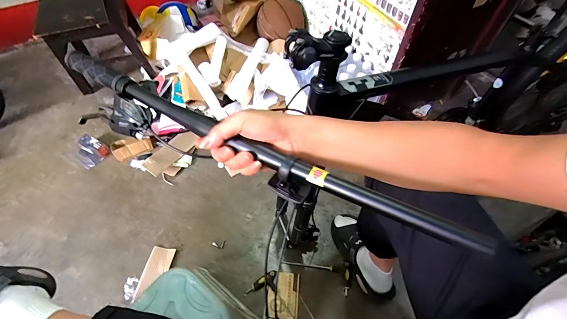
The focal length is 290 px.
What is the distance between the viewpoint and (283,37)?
1350mm

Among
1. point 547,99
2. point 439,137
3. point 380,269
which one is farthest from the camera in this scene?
point 547,99

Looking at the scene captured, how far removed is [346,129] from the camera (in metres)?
0.37

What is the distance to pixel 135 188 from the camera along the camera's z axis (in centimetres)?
105.0

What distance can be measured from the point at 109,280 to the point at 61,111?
81.2 centimetres

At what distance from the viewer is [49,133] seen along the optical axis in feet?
3.83

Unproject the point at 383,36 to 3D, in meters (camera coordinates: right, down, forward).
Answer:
(0.363, -0.443, 1.049)

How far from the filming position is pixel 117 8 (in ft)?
3.46

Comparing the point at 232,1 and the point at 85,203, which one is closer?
the point at 85,203

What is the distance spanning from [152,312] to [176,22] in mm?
1242

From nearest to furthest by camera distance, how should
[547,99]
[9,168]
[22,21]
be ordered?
[547,99] → [9,168] → [22,21]

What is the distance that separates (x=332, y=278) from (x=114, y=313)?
56.7cm

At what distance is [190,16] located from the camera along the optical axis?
1.42 meters

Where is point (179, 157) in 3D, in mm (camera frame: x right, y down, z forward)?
(-379, -6, 1058)

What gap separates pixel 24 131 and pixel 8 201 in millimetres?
338

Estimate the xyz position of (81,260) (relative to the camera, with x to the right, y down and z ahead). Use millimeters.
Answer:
(-622, 310, 895)

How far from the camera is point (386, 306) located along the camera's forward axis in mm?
831

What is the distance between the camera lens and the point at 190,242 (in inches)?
36.87

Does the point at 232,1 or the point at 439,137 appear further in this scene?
the point at 232,1

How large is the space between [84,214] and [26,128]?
0.55 m

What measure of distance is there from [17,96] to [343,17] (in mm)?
1493

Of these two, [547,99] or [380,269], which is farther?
[547,99]

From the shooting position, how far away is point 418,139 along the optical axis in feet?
1.19
